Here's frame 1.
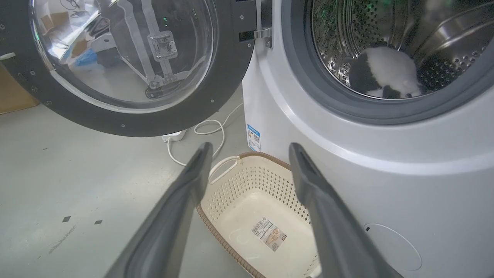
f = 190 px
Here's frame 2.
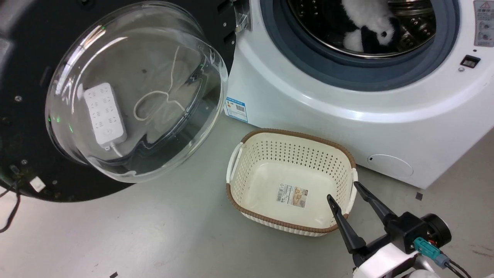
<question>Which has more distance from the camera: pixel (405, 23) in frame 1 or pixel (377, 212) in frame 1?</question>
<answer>pixel (405, 23) in frame 1</answer>
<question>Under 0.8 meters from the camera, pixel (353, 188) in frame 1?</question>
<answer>Yes.</answer>
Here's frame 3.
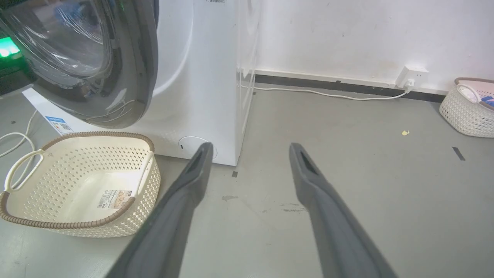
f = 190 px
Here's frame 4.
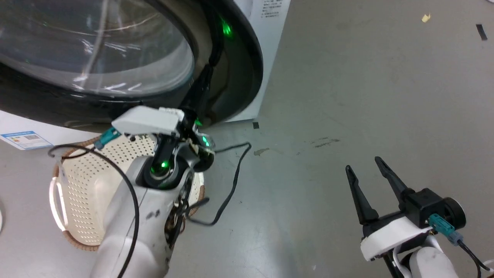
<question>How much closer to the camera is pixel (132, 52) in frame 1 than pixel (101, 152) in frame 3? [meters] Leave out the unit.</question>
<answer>0.201</answer>
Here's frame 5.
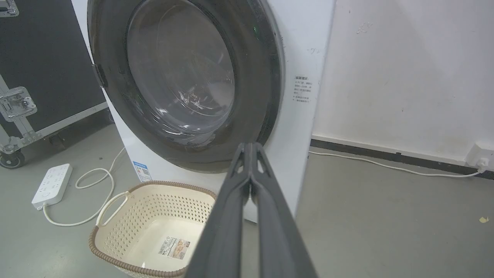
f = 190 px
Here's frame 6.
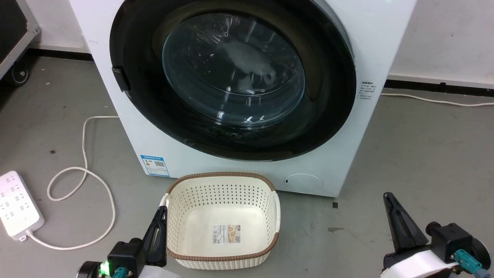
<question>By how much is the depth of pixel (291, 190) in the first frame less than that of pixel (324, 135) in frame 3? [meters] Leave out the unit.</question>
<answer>0.208</answer>
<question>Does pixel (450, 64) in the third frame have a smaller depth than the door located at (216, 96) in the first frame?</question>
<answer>No.</answer>
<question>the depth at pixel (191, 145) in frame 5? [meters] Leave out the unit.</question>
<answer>0.467</answer>
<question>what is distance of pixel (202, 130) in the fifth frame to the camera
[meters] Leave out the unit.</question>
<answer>0.496</answer>
